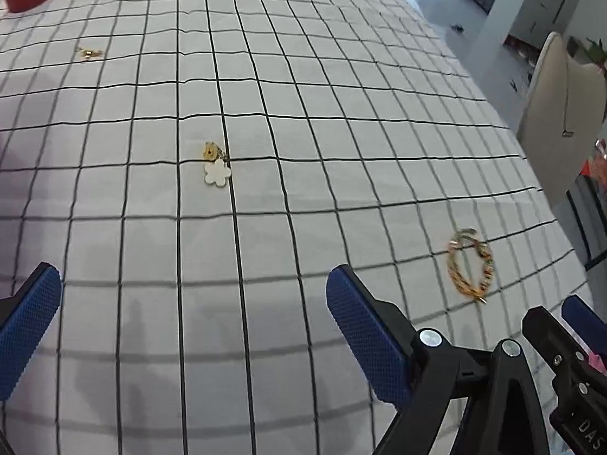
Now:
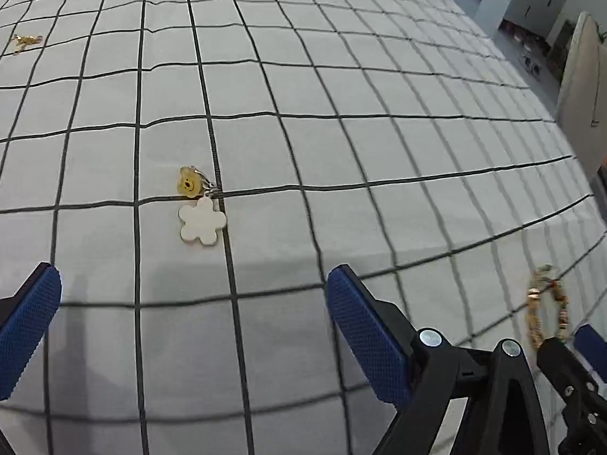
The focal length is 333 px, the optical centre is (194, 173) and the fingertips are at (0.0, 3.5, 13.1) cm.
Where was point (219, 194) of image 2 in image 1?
[228, 159]
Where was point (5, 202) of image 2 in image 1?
[90, 161]
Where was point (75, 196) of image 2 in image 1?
[139, 158]
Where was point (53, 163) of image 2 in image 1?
[123, 139]
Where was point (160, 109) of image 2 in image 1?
[192, 108]
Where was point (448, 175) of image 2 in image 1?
[384, 159]
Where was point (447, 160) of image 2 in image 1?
[388, 150]
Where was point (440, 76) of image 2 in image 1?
[396, 90]
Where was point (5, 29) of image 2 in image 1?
[69, 42]
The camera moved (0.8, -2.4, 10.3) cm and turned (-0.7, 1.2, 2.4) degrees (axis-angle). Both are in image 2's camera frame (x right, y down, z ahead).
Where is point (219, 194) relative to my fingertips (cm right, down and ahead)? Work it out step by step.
Same point in image 1: (228, 159)
Lens distortion: small
Corrected for the turn = (228, 159) rotated by (0.7, -1.2, -2.4) degrees = (220, 154)
Disparity in y = 154 - 194 = -40 px
Pixels from centre = 154 - 173 = -19 px
Depth = (focal length * move down - pixels from centre * move ahead) / disparity = (333 * (-2.4) - (-19) * 10.3) / (-40) = (-799.2 - (-195.7)) / (-40) = -603.5 / (-40) = 15.1 cm
Right of the camera = (x - centre x) * depth / focal length = (219 - 194) * 15.1 / 333 = 1.1 cm
Down from the camera = (y - centre y) * depth / focal length = (194 - 173) * 15.1 / 333 = 1.0 cm
From the fingertips = (right, down, depth) - fingertips = (1.1, 1.0, 15.1) - (0.0, 3.5, 13.1) = (1.1, -2.5, 2.0) cm
Between the fingers? no
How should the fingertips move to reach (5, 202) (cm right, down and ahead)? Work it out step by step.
Same point in image 1: (90, 161)
Lens distortion: too large to triangulate
Depth by eye ≈ 14.7 cm
Right of the camera ≈ -9.5 cm
Down from the camera ≈ 1.4 cm
From the fingertips = (right, down, depth) - fingertips = (-9.5, 1.4, 14.7) - (0.0, 3.5, 13.1) = (-9.5, -2.1, 1.6) cm
Between the fingers? no
